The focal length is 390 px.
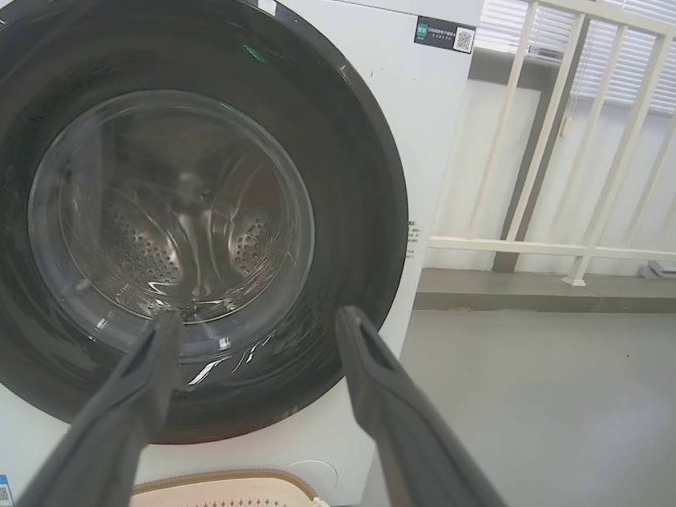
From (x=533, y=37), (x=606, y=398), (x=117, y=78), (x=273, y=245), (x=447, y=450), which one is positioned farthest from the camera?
(x=533, y=37)

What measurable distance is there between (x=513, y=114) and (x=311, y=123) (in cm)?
150.3

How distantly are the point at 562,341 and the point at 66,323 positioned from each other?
4.955 feet

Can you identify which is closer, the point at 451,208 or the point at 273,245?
the point at 273,245

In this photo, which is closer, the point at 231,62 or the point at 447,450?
the point at 447,450

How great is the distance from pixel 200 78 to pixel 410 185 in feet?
0.834

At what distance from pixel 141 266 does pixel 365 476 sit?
1.559 feet

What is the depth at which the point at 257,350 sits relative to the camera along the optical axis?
0.462 metres

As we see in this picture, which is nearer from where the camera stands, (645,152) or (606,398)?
(606,398)

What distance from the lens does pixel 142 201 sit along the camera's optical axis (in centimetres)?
41.6

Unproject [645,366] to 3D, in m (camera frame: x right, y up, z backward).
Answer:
(0.974, -0.362, -1.352)

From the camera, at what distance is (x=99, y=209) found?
406 millimetres

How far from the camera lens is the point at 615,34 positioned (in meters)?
1.563

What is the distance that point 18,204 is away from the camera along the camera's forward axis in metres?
0.344

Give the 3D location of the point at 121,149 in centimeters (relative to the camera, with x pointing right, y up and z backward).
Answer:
(-22.3, 10.9, -38.2)

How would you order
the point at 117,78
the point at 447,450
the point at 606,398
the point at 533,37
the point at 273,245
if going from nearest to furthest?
the point at 447,450
the point at 117,78
the point at 273,245
the point at 606,398
the point at 533,37

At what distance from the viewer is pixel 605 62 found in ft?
5.337

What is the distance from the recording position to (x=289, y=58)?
34.9 cm

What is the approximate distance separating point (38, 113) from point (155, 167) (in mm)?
117

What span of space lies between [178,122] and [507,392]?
3.460 ft

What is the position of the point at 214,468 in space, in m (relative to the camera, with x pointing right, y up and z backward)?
(-0.173, -0.309, -0.518)

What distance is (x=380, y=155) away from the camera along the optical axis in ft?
1.297

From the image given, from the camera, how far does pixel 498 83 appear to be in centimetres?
156.8
